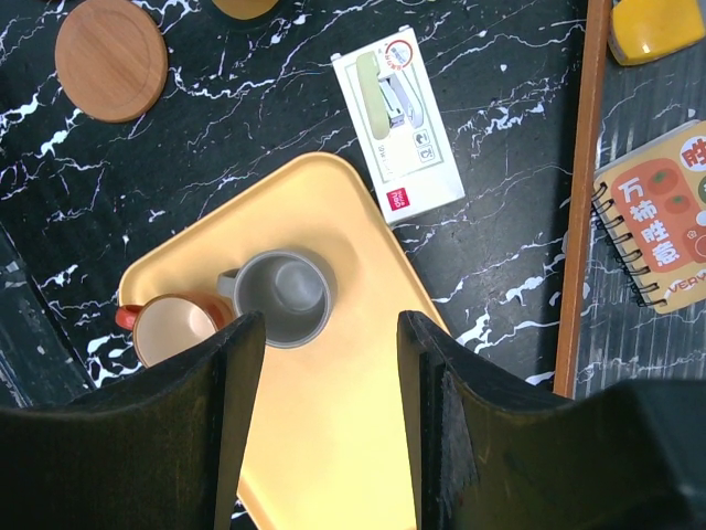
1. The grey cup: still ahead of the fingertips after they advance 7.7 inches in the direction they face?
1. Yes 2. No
2. No
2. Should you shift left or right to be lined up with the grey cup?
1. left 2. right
1. left
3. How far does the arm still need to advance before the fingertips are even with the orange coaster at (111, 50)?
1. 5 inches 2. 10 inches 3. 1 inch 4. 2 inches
2. 10 inches
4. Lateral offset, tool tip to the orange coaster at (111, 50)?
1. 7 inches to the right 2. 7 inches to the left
2. 7 inches to the left
